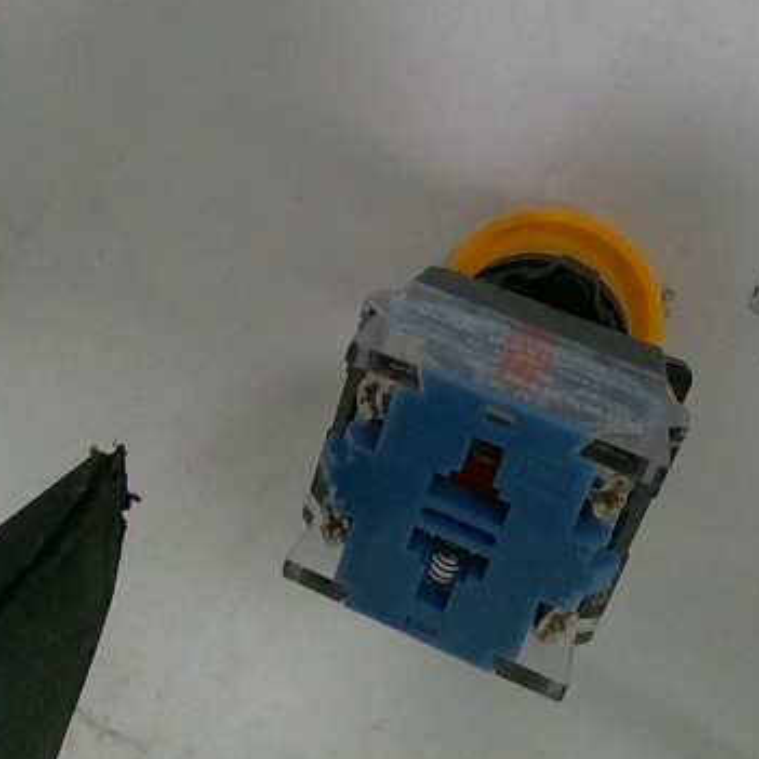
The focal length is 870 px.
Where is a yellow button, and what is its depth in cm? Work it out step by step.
Location: (496, 472)
Endpoints: (346, 356), (654, 498)
Size in pixels = sqrt((654 - 346)^2 + (498 - 356)^2) = 339 px
True size ≈ 3.5 cm
Depth = focal length * true size / size in pixels = 870 * 3.5 / 339 = 9.0 cm
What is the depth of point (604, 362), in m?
0.101
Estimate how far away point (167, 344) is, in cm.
18.4
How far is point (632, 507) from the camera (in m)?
0.089
